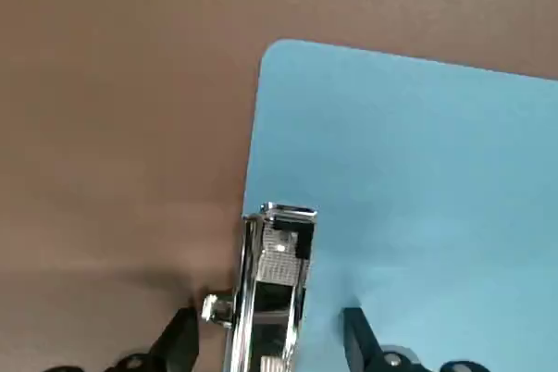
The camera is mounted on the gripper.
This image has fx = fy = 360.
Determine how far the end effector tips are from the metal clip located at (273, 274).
2.9 cm

